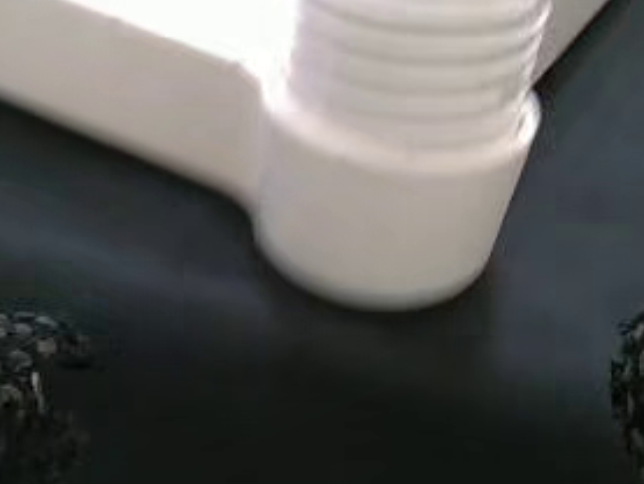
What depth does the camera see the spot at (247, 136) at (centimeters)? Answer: About 20.7cm from the camera.
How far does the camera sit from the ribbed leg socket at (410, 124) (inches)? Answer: Maybe 7.0in.
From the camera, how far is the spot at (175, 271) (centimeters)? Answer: The camera is 20.0cm from the spot at (175, 271).
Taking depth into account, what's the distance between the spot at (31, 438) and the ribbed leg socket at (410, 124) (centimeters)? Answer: About 11.0cm.
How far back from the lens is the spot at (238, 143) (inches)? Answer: About 8.3in from the camera.
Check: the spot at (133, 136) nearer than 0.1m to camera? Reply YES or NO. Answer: NO.
